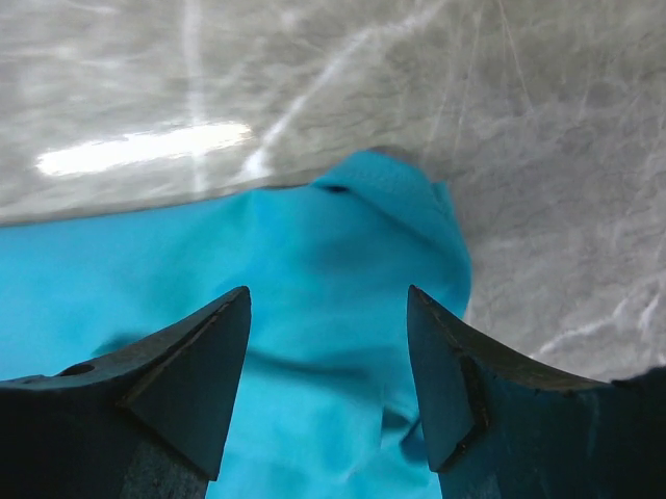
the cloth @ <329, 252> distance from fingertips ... 39 mm.
